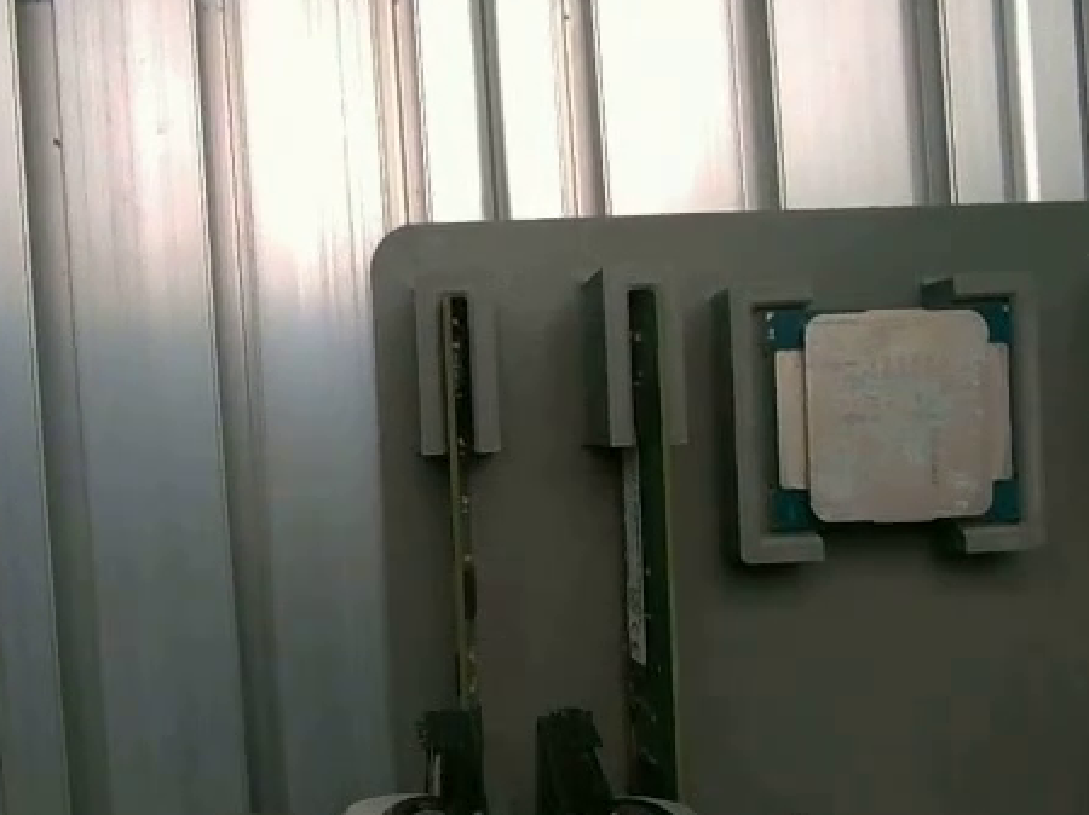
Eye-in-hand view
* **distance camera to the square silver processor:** 7.6 inches.
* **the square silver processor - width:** 1.7 inches.
